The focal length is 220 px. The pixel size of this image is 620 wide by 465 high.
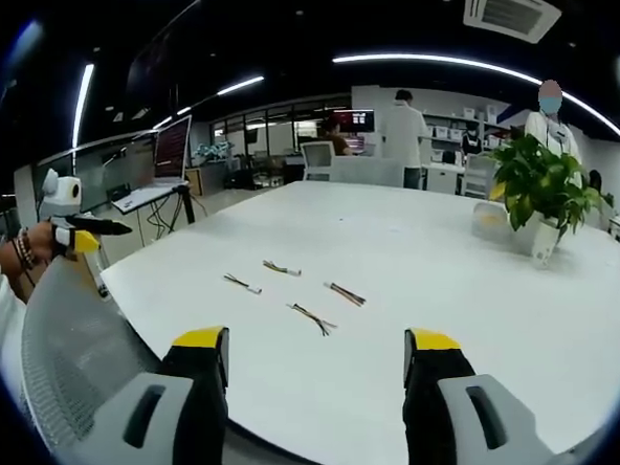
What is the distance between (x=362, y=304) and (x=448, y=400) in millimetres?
295

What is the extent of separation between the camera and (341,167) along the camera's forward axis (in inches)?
50.65

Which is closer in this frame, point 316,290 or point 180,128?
point 316,290

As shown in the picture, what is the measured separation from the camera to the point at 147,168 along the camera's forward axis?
4.738 meters

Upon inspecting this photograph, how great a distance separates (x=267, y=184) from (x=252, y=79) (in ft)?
8.063

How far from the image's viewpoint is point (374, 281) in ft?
1.258

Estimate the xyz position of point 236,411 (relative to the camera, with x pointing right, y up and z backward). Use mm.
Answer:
(-79, -189, -169)

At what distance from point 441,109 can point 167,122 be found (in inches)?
281.26

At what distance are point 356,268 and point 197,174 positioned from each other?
5197 mm

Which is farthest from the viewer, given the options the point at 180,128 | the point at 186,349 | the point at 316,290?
the point at 180,128

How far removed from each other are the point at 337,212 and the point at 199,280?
19.90 inches

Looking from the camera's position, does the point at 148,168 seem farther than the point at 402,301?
Yes

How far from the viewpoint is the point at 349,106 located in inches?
196.02

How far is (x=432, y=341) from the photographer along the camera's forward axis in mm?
82

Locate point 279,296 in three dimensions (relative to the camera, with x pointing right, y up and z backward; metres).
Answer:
(-0.052, -0.107, -0.358)

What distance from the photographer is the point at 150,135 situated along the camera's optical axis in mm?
4590

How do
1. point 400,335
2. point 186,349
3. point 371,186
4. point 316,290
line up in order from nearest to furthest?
1. point 186,349
2. point 400,335
3. point 316,290
4. point 371,186

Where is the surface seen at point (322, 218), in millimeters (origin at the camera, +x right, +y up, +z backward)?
(38, 45, -704)

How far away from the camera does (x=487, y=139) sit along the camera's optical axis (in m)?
3.595

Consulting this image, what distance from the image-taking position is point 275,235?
1.954 ft

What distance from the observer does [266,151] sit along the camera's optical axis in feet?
17.674

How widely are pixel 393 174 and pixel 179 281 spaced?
112.9cm

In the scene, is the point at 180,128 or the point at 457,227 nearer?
the point at 457,227
